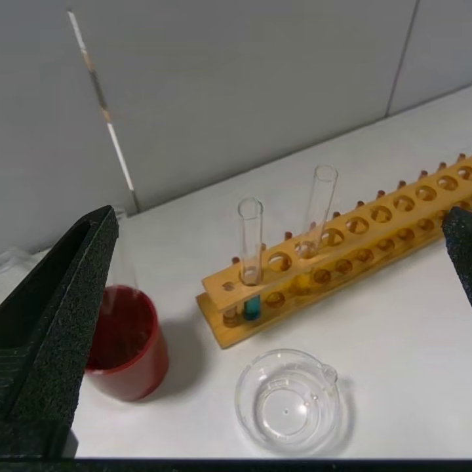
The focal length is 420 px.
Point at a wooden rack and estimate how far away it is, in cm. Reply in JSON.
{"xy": [419, 196], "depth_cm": 45.4}
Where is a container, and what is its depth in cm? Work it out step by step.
Location: (286, 410)
Endpoints: (235, 398), (343, 405)
Size in the image = √((343 - 235)² + (405 - 398)²) = 108 px
Physical size ≈ 10.2 cm
Depth = focal length · physical size / size in the image = 420 · 10.2 / 108 = 39.7 cm
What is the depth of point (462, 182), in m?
0.46
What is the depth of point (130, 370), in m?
0.34
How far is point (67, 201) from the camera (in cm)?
49.6
